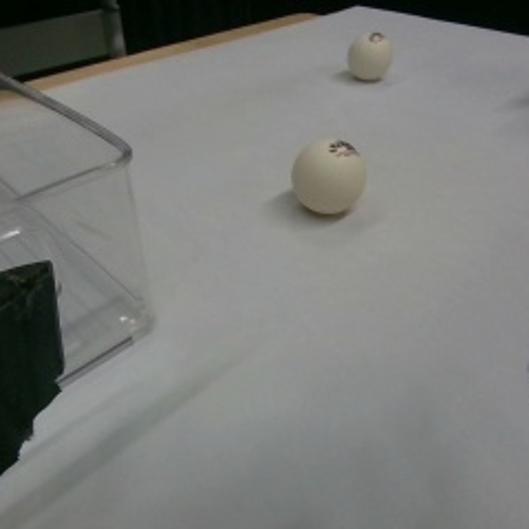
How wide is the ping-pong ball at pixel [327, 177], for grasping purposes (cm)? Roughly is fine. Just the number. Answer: 4
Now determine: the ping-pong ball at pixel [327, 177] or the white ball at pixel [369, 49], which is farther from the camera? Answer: white ball
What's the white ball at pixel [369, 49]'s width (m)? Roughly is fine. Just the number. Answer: 0.04
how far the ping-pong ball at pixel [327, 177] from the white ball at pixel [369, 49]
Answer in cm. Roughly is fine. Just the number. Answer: 23
